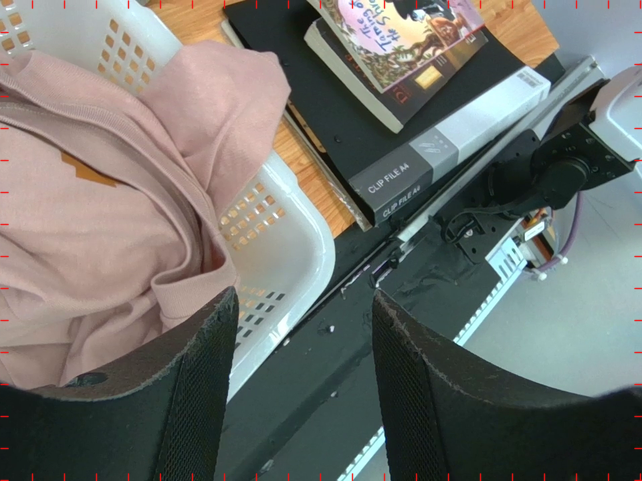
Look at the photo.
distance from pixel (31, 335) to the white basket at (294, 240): 17 cm.
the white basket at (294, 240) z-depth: 29 cm.
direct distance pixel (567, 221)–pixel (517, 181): 15 cm.
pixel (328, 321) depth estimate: 39 cm.
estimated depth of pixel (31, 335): 24 cm.
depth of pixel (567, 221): 55 cm.
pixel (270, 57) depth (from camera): 30 cm.
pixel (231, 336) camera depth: 13 cm.
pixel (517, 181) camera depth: 46 cm.
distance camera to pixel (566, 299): 52 cm.
